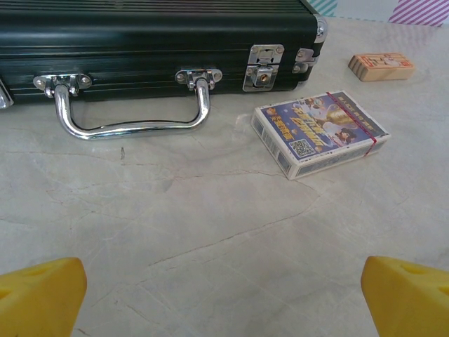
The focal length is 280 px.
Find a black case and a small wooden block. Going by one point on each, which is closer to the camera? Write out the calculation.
Black case: pixel (154, 35), depth ≈ 17.9 cm
Small wooden block: pixel (381, 66), depth ≈ 27.9 cm
Depths: 17.9 < 27.9
Closer: black case
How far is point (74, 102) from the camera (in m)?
0.210
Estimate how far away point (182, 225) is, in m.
0.162
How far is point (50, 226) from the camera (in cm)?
15.4
